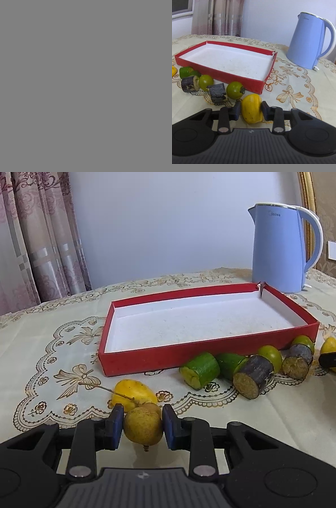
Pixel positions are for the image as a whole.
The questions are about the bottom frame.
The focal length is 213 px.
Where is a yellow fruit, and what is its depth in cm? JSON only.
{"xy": [134, 392], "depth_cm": 20.2}
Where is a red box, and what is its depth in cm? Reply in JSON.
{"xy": [210, 349], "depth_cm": 23.8}
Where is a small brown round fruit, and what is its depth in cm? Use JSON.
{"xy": [142, 429], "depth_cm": 13.1}
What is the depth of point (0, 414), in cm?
23.3
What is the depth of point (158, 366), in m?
0.254
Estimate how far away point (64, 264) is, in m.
1.008
